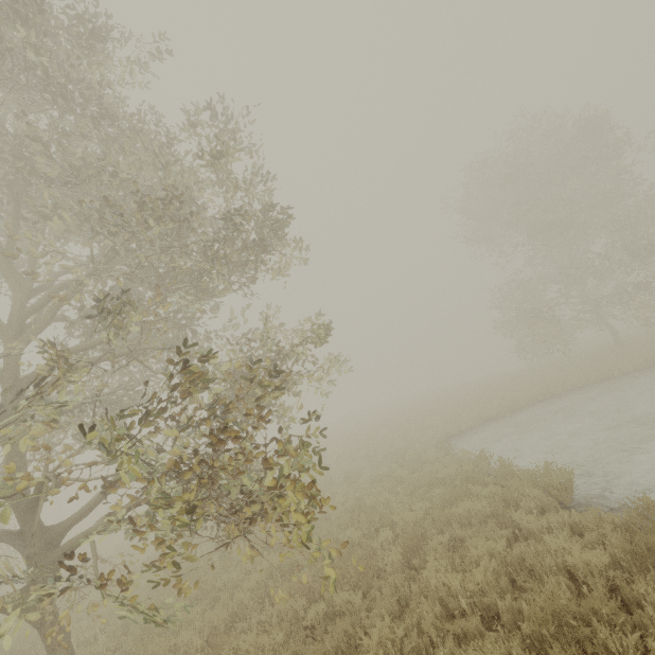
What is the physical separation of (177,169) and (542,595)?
930cm

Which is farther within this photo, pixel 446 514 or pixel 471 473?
pixel 471 473

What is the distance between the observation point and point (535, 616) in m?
3.80

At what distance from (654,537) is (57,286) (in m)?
10.9

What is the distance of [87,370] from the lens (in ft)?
15.2

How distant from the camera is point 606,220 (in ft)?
68.6

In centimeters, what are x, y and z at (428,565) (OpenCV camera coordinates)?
(160, 376, 533)

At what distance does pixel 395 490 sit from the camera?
10.2 m

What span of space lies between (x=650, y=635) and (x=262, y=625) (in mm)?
5588

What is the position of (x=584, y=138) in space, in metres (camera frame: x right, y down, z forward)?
(16.13, -11.87, 21.69)

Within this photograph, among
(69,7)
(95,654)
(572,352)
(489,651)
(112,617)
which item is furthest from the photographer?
(572,352)

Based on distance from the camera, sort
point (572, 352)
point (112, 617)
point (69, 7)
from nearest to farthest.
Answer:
point (69, 7)
point (112, 617)
point (572, 352)

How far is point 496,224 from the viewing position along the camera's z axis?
90.1 ft

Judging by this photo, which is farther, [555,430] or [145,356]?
[555,430]

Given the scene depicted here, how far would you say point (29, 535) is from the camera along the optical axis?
17.8ft

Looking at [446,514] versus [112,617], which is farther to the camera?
[112,617]

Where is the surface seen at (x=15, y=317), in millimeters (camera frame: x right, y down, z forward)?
(-6134, -193, 6582)

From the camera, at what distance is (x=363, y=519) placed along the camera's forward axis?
26.5 ft

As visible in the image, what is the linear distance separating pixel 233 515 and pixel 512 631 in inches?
152

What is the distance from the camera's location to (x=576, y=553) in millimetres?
4563

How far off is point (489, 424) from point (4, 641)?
17.2m

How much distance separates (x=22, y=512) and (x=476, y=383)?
109 feet

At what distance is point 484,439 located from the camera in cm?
1428
